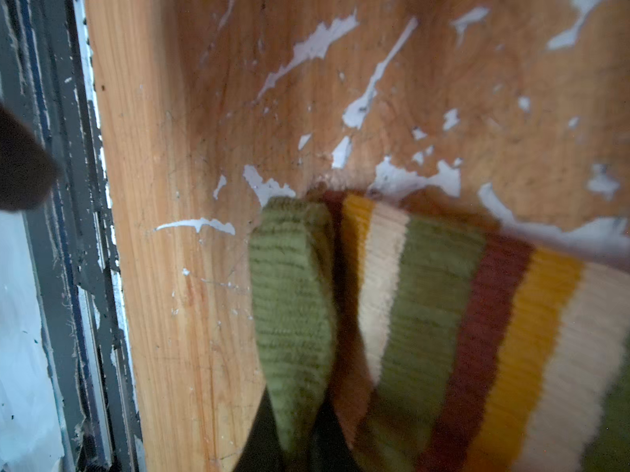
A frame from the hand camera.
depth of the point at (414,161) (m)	0.08
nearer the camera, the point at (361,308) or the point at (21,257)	point at (361,308)
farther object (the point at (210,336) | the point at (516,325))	point at (210,336)
